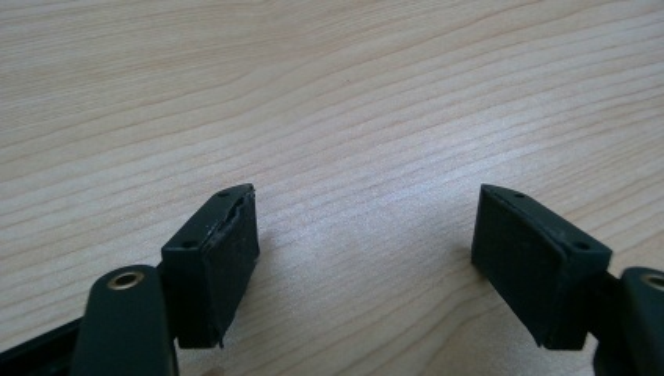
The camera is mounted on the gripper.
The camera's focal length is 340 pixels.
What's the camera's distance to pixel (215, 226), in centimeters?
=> Roughly 7.0 centimeters from the viewpoint.
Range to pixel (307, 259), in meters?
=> Estimated at 0.105 meters.
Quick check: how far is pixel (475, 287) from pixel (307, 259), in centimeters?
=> ~5.1 centimeters
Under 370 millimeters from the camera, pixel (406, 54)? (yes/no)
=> Yes.
